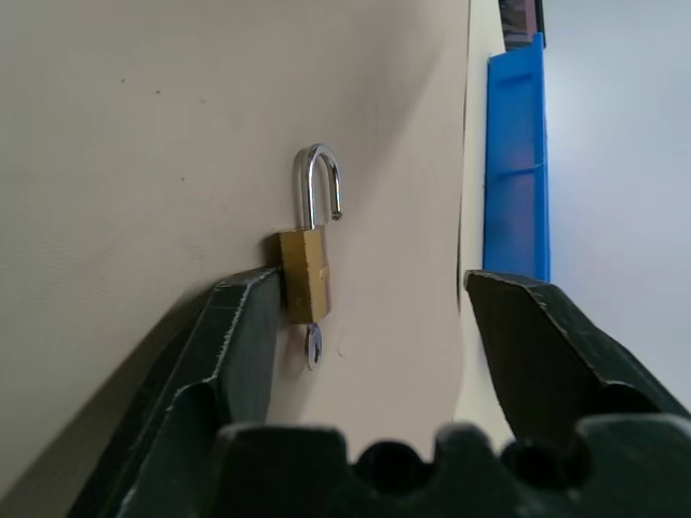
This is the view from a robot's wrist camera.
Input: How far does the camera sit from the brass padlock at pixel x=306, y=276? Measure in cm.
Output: Judging by eye, the brass padlock at pixel x=306, y=276 is 10.5 centimeters from the camera.
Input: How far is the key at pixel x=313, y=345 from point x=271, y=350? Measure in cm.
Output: The real-world distance between the key at pixel x=313, y=345 and point x=271, y=350 is approximately 2.6 centimeters.
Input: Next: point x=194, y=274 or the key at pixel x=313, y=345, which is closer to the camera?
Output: Comparing point x=194, y=274 and the key at pixel x=313, y=345, the smaller distance from the camera belongs to point x=194, y=274.
